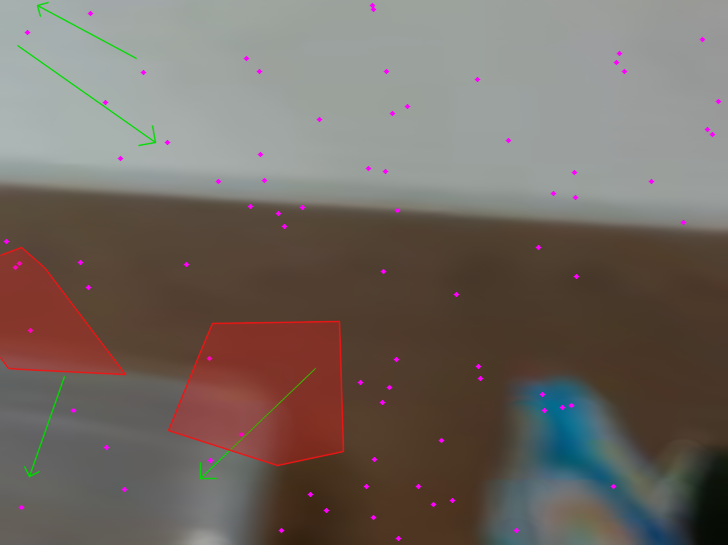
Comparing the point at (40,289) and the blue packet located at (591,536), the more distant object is the point at (40,289).
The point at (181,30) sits 23.4 inches from the camera.
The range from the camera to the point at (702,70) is 22.5 inches.
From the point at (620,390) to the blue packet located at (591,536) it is 7.1 inches.
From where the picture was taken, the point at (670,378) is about 19.9 inches away.
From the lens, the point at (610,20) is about 21.9 inches away.
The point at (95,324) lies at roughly 20.9 inches from the camera.
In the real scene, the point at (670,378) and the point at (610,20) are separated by 9.5 inches, point to point.
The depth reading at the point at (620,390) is 19.5 inches.
